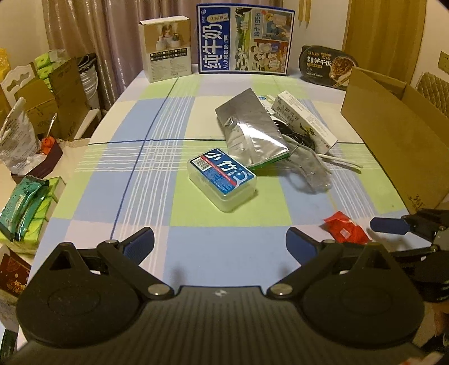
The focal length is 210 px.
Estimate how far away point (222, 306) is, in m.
0.053
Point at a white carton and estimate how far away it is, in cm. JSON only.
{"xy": [292, 110], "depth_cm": 32.1}
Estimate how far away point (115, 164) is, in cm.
31.3
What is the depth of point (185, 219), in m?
0.246
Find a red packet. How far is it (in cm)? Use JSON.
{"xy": [343, 230], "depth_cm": 20.5}
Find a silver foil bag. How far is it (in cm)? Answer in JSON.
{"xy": [254, 141], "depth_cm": 29.3}
